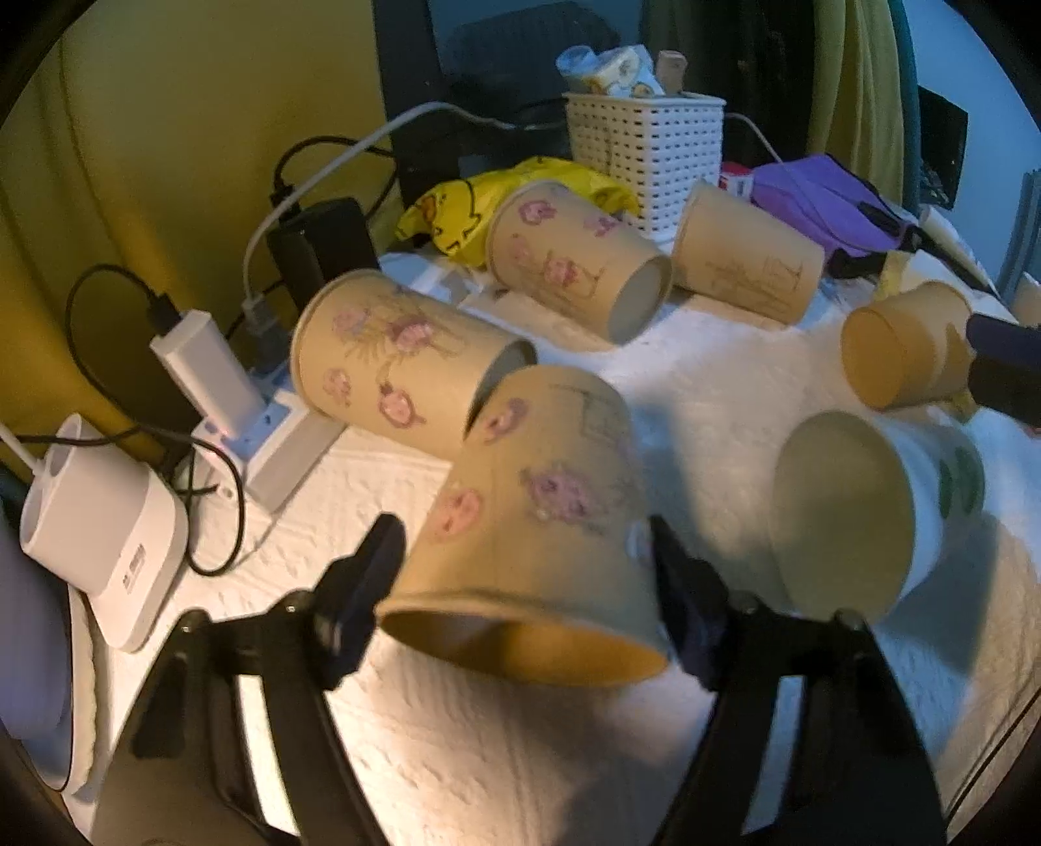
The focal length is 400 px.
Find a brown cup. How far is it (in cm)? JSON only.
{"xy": [381, 356], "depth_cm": 13.3}
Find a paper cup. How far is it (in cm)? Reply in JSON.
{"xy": [526, 576], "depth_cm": 6.8}
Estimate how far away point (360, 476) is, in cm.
16.8
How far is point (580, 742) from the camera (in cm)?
9.3
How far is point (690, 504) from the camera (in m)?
0.14
